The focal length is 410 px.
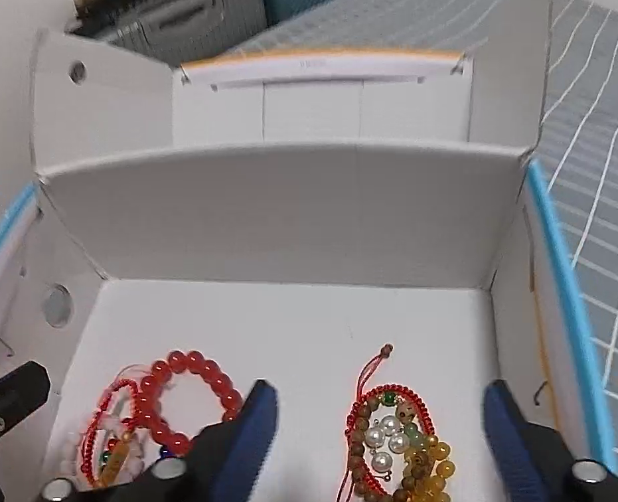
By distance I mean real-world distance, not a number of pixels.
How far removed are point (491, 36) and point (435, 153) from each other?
20.1 centimetres

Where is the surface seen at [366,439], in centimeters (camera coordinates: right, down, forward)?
(3.0, 10.8, 21.4)

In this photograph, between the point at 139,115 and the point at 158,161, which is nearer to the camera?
the point at 158,161

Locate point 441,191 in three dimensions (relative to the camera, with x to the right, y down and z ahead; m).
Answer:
(0.074, -0.035, 0.223)

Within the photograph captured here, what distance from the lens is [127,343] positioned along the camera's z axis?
11.68 inches

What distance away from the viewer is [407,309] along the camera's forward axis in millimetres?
279

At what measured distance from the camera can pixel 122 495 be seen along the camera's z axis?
0.069 metres

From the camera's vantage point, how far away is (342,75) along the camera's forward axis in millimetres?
421

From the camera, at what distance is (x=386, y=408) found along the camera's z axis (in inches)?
9.12

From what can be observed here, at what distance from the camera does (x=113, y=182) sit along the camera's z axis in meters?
0.257

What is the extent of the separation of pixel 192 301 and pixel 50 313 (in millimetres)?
122

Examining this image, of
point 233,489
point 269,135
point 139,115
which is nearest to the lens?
point 233,489

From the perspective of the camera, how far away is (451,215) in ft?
0.767

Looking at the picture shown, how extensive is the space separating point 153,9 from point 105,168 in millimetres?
671

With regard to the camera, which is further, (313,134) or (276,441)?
(313,134)

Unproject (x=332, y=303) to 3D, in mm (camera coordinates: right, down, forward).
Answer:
(17, 38, 292)

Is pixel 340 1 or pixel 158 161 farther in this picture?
pixel 340 1

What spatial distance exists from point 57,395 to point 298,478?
0.679 feet

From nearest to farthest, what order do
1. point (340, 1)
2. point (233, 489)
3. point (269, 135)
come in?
point (233, 489) < point (269, 135) < point (340, 1)

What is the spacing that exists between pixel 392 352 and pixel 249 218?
12.8cm

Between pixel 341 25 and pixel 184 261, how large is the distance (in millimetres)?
689

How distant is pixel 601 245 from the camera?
29.8 cm

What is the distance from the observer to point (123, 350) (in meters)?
0.293
